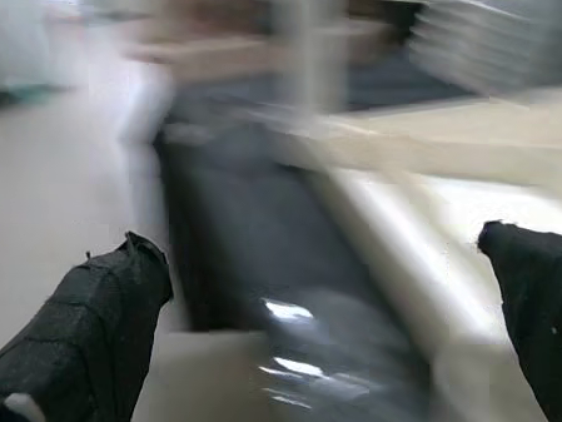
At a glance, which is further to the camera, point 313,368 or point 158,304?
point 313,368

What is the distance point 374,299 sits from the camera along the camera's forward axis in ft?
1.07

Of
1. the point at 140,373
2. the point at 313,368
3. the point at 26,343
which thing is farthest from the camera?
the point at 313,368

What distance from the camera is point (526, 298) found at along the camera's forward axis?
0.09 m

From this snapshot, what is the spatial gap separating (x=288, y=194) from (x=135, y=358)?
15.25 inches

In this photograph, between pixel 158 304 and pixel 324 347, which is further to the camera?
pixel 324 347

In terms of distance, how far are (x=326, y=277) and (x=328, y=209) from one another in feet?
0.30

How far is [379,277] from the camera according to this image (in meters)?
0.34

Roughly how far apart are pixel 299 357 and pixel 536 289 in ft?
0.76

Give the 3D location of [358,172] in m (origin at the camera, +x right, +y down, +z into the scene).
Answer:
(0.066, -0.033, 0.428)

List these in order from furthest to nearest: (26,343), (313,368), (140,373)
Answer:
(313,368) > (140,373) > (26,343)

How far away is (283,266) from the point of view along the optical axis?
0.38m

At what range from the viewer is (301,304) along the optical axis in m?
0.34

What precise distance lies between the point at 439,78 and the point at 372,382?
0.65 meters

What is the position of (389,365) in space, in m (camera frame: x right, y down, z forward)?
(0.059, 0.083, 0.275)

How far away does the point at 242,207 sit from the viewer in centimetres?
48.1

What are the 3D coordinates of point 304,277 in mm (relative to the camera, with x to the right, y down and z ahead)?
(17, 47, 359)

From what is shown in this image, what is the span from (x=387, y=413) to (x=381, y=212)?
0.518ft

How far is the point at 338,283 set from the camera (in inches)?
13.59

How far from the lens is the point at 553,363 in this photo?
80 millimetres

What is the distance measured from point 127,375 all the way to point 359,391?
205 millimetres

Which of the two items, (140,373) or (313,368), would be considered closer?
(140,373)

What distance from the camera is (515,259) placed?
0.10 metres
